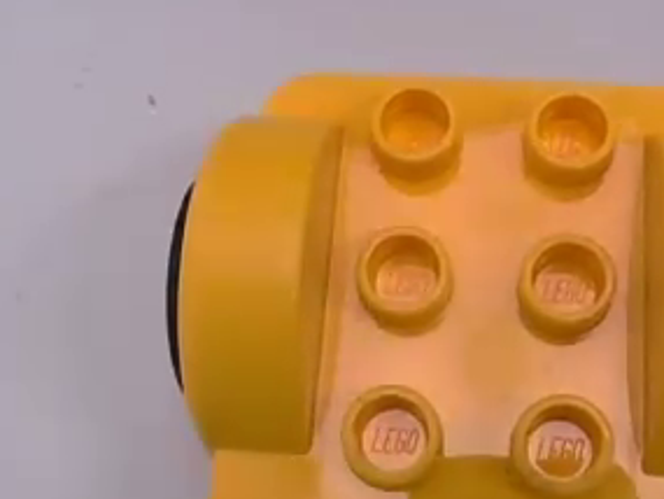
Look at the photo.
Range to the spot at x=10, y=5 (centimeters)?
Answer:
14.2 centimeters.
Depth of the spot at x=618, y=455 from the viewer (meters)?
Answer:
0.081 meters.
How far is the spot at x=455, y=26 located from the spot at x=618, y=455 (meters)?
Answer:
0.069 meters.
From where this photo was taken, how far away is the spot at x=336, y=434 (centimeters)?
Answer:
8.5 centimeters.
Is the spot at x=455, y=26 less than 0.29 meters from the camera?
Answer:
Yes.
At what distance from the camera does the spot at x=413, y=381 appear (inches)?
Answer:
3.4 inches.
